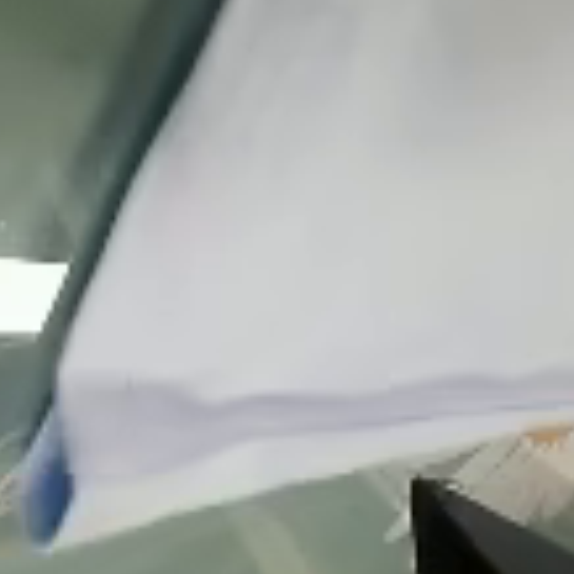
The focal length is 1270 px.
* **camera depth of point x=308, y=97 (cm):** 17.8
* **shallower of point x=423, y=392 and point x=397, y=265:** point x=397, y=265
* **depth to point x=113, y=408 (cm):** 19.5
